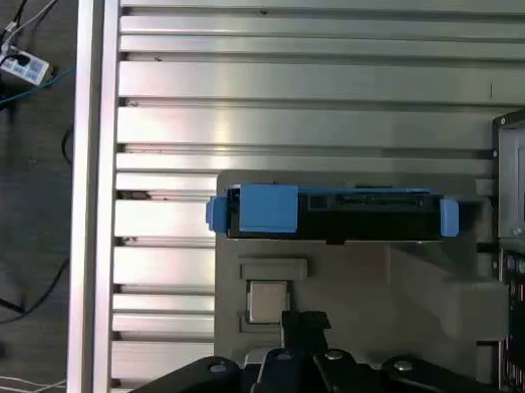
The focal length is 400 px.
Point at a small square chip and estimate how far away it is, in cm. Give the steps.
Position in the image: (267, 300)
Edges: (267, 282), (267, 323)
Apparent size = 323 - 282 = 41 px
Physical size: about 3.2 cm
Depth = focal length * physical size / apparent size = 400 * 3.2 / 41 = 31.2 cm
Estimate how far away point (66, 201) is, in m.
1.18
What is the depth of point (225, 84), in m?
0.34
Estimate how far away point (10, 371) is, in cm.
116.4
